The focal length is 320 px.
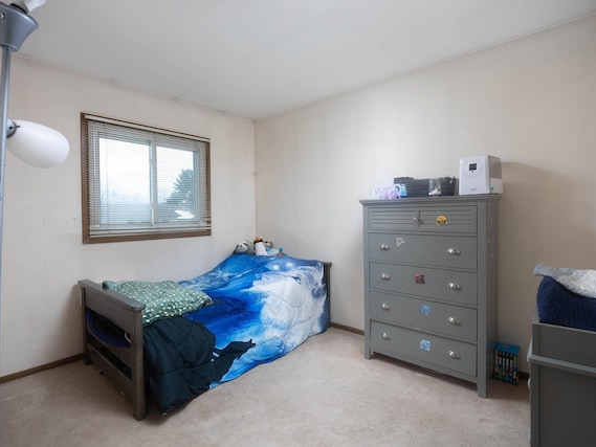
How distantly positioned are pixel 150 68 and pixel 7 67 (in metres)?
1.74

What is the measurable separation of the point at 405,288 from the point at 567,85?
1.70 meters

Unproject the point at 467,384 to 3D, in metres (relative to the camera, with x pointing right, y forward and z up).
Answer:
(1.17, 2.25, -1.12)

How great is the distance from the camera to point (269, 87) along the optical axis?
3.01m

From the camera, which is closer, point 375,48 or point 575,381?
point 575,381

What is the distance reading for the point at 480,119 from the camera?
2.44 m

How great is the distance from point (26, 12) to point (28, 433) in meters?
2.08

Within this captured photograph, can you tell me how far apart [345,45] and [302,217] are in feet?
5.86

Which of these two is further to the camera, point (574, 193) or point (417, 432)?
point (574, 193)

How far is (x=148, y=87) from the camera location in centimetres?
291

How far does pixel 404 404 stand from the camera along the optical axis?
2.02 meters

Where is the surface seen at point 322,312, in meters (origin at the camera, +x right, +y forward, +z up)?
(0.24, 3.24, -0.91)

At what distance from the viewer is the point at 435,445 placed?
1.67 metres

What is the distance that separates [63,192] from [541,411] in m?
3.15

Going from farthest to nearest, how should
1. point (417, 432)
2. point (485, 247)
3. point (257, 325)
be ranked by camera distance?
point (257, 325)
point (485, 247)
point (417, 432)

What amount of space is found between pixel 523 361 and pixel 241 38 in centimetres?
300

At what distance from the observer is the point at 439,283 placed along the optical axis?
227 centimetres

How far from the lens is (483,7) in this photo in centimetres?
194

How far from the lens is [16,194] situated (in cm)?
227

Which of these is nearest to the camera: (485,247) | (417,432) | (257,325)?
(417,432)

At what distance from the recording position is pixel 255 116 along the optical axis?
3.86 meters

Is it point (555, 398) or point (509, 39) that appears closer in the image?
point (555, 398)

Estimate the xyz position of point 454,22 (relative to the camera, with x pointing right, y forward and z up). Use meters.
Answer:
(1.00, 2.09, 1.30)
